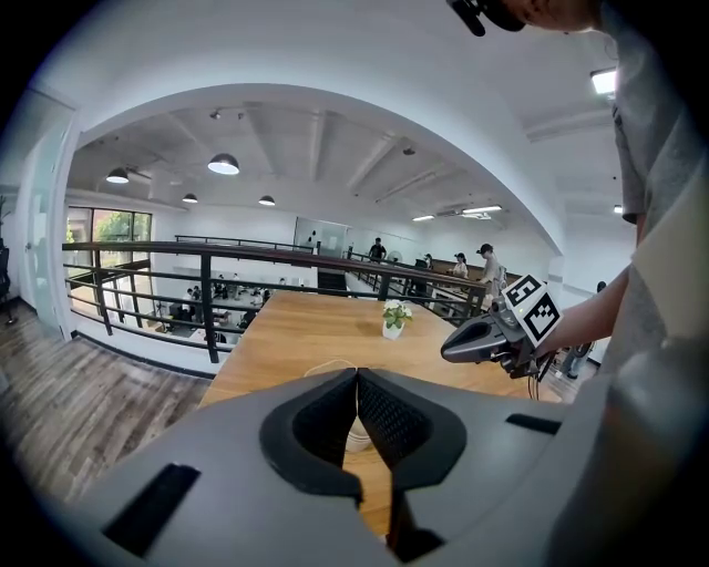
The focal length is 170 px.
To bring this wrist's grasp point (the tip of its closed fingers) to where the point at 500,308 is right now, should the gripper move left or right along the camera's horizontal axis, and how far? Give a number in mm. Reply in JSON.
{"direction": "right", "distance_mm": 227}

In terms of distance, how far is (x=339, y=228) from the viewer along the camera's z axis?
17.947ft

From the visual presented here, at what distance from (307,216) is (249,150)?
2600mm

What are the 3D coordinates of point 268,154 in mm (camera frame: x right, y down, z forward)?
(-2299, -3535, 3512)

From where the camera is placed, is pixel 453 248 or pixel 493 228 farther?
pixel 453 248

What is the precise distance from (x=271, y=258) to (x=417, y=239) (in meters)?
5.764

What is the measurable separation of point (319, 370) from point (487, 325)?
37.1cm

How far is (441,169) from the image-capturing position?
10.403 ft

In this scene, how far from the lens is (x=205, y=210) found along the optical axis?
13.617 feet

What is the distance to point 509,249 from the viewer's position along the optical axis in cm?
352.7

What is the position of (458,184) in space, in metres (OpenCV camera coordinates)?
(2.640, -2.602, 3.490)

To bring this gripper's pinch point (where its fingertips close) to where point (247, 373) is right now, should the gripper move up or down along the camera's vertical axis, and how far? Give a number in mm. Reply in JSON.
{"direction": "down", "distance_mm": 144}

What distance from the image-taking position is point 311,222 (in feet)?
17.131

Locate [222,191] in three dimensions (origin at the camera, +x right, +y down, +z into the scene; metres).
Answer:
(-4.274, -3.079, 4.143)

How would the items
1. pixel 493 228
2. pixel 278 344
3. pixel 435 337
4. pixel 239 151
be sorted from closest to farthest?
pixel 278 344 < pixel 435 337 < pixel 239 151 < pixel 493 228

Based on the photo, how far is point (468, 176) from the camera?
9.925 feet

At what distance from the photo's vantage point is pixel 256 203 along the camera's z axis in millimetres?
4663

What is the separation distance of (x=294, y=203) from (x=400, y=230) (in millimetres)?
3751

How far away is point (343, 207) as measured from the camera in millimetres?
5408

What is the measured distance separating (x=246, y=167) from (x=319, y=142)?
268.6 centimetres

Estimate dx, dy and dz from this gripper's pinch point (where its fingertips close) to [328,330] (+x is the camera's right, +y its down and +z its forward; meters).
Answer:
(-0.103, 0.110, 0.488)

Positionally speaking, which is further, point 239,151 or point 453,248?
point 453,248

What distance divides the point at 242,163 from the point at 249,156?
52.3 centimetres

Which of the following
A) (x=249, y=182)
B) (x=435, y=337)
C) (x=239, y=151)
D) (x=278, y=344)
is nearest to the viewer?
(x=278, y=344)

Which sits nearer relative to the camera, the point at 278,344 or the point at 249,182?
the point at 278,344

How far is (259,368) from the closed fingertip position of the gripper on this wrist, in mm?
357

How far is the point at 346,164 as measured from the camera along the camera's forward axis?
13.423 ft
